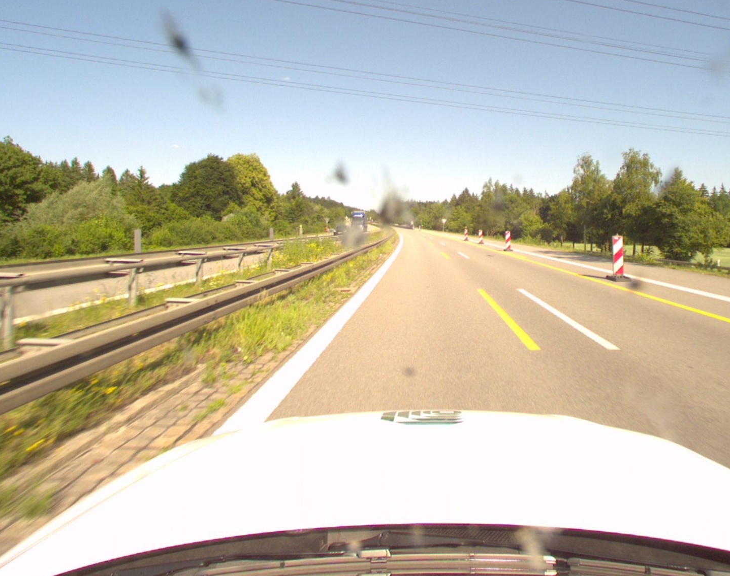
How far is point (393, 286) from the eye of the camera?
13170 millimetres

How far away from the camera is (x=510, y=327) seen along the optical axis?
7.44m

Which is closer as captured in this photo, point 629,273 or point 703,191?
point 629,273

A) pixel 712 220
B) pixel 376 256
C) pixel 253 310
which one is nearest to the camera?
pixel 253 310

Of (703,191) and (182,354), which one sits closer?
(182,354)

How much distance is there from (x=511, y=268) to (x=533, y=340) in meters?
11.3

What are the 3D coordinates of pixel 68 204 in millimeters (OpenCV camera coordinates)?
(-18515, -5367, 32873)

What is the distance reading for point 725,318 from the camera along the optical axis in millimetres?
7348

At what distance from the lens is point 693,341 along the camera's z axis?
6.10m

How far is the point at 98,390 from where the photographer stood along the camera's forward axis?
4165 millimetres

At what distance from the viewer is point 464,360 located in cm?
577

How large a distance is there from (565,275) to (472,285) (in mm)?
3518

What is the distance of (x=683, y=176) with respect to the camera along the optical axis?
175 ft

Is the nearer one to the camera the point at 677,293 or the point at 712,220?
the point at 677,293

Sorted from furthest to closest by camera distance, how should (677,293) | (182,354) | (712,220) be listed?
(712,220)
(677,293)
(182,354)

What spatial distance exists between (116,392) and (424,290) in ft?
29.2

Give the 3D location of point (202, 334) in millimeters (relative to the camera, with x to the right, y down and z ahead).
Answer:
(-1840, 497, 6089)

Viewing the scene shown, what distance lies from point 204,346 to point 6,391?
2.57 meters

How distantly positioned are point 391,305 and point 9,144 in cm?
9330

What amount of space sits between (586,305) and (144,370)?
7.61 m

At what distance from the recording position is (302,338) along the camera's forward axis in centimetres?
728

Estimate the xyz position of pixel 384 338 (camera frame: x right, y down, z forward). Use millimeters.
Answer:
(324, 682, 7047)

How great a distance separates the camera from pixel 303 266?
1176cm
